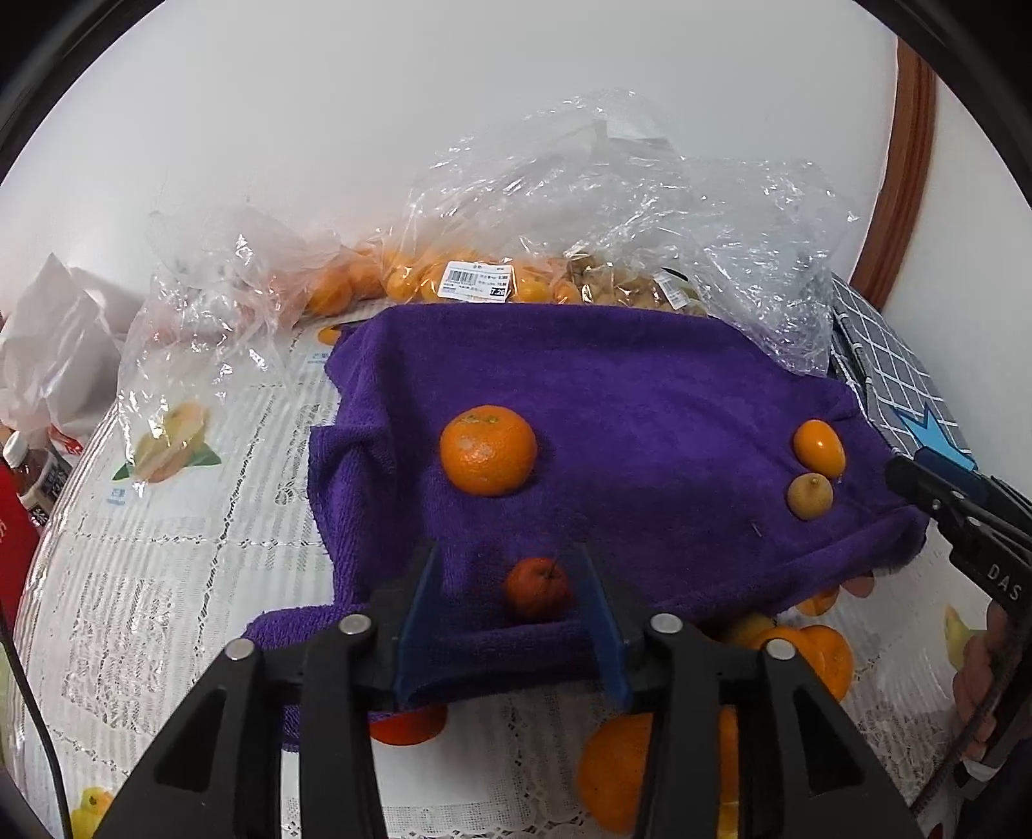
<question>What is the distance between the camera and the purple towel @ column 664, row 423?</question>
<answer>Approx. 22.5 cm.</answer>
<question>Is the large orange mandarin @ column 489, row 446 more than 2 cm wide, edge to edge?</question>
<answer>Yes.</answer>
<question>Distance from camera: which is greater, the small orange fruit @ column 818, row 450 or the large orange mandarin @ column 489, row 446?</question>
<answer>The small orange fruit.</answer>
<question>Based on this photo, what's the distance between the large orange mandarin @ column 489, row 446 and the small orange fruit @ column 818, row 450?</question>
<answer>Approx. 20.5 cm.</answer>
